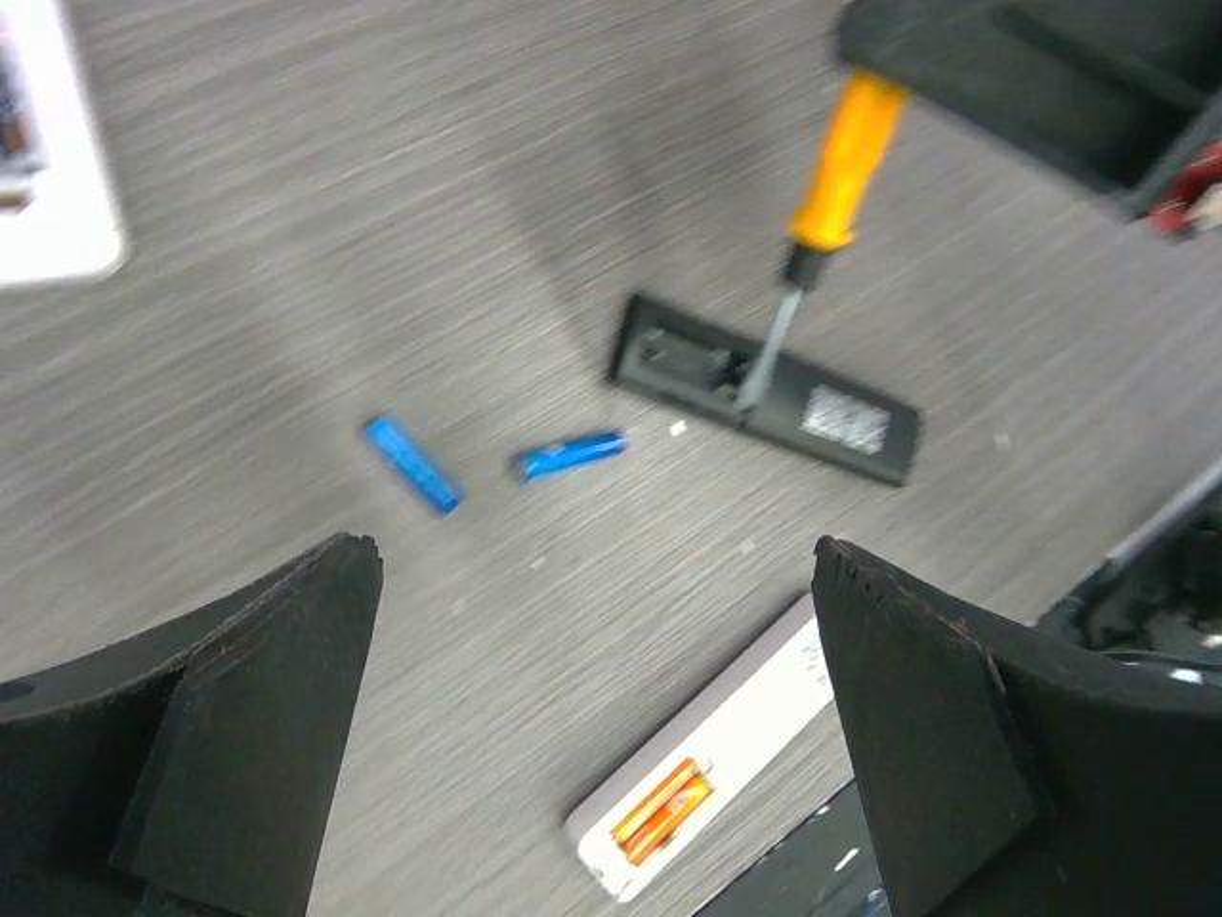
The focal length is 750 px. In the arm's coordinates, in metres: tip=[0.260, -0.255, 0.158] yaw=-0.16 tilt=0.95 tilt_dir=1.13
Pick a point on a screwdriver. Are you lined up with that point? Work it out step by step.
Screwdriver: pixel (871, 104)
Where the gripper would land if it went straight down: (462, 518)
Gap right in the image ≈ 0.080 m
Gap up in the image ≈ 0.112 m
Image right, in the arm's axes = (cos(yaw), sin(yaw)) = (cos(-0.16), sin(-0.16)) = (0.987, -0.159)
Image up, in the arm's axes = (-sin(yaw), cos(yaw)) = (0.159, 0.987)
Move = gap right × image right + gap up × image up = 0.080 × (0.987, -0.159) + 0.112 × (0.159, 0.987) = (0.097, 0.098) m
Target = tip + move = (0.260, -0.255) + (0.097, 0.098) = (0.357, -0.157) m
Distance to move = √(0.097² + 0.098²) = 0.138 m
Lined up (within 0.02 m)? 0.138 ≥ 0.02, so no
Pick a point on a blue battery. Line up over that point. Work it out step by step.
Blue battery: pixel (392, 440)
Where the gripper would land if it went straight down: (462, 518)
Gap right in the image ≈ -0.027 m
Gap up in the image ≈ 0.028 m
Image right, in the arm's axes = (cos(yaw), sin(yaw)) = (cos(-0.16), sin(-0.16)) = (0.987, -0.159)
Image up, in the arm's axes = (-sin(yaw), cos(yaw)) = (0.159, 0.987)
Move = gap right × image right + gap up × image up = -0.027 × (0.987, -0.159) + 0.028 × (0.159, 0.987) = (-0.022, 0.032) m
Target = tip + move = (0.260, -0.255) + (-0.022, 0.032) = (0.238, -0.223) m
Distance to move = √((-0.022)² + 0.032²) = 0.039 m
Already lined up (within 0.02 m)? 0.039 ≥ 0.02, so no
